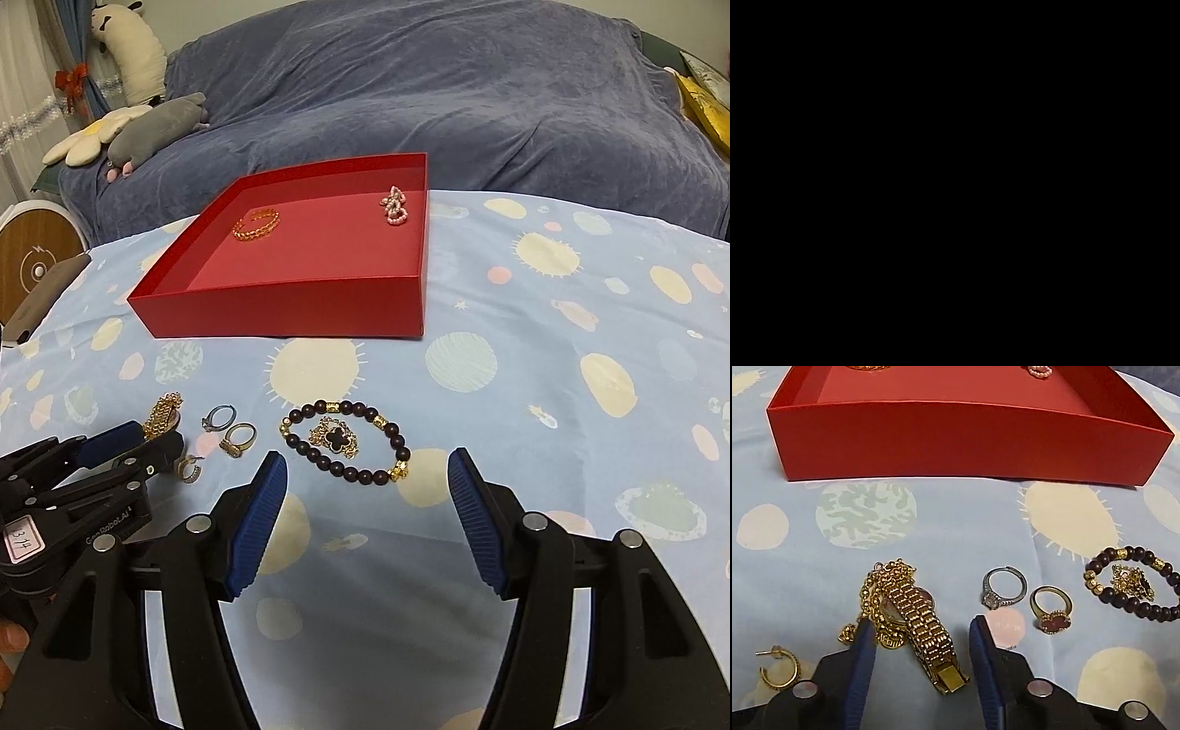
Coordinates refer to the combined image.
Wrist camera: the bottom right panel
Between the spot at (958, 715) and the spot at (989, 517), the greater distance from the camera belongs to the spot at (989, 517).
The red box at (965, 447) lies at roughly 16.7 cm from the camera.
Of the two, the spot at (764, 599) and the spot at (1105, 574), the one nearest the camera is the spot at (764, 599).
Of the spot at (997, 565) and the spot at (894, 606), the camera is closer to the spot at (894, 606).
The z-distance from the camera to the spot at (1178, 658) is 14.1 cm.
